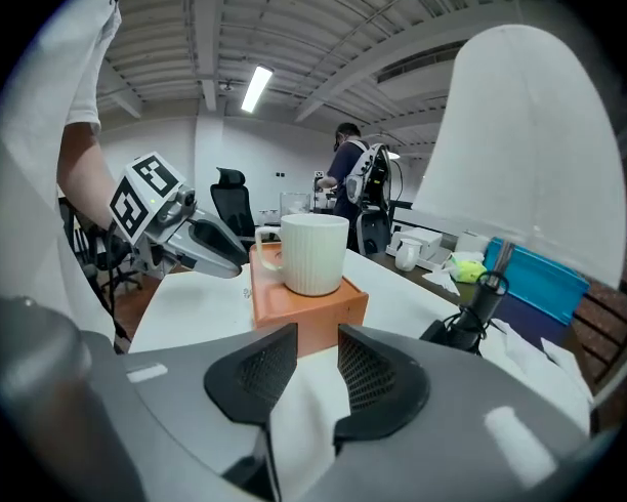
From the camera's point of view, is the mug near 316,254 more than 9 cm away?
Yes.
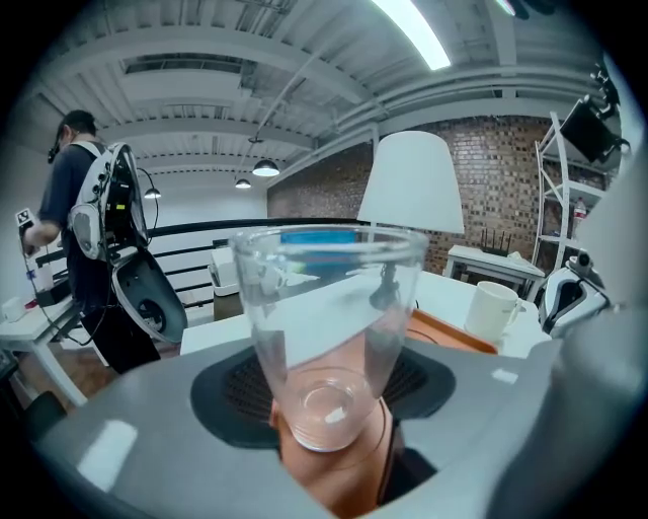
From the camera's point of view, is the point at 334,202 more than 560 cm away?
No.
